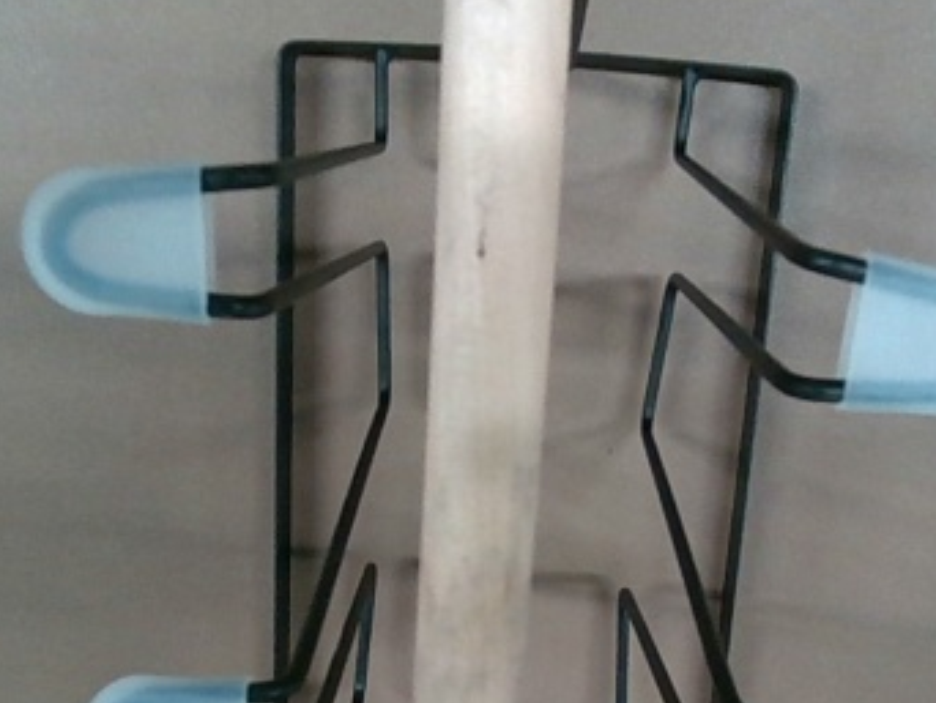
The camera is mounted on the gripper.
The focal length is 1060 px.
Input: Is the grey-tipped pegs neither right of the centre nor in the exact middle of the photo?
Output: yes
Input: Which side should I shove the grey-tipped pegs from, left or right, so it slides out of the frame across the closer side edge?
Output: right
